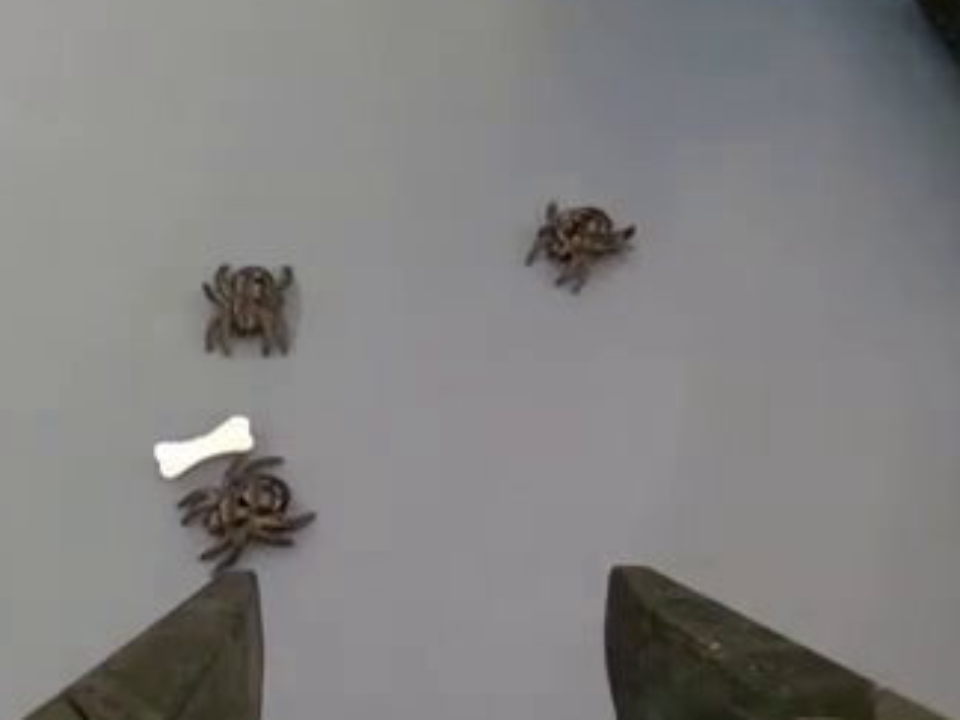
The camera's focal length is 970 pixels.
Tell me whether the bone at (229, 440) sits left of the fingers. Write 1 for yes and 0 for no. 1
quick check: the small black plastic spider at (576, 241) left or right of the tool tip Right.
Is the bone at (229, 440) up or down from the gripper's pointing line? Down.
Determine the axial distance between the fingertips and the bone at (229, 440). About 5.4 inches.
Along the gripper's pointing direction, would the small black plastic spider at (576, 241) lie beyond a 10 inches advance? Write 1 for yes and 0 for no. 0
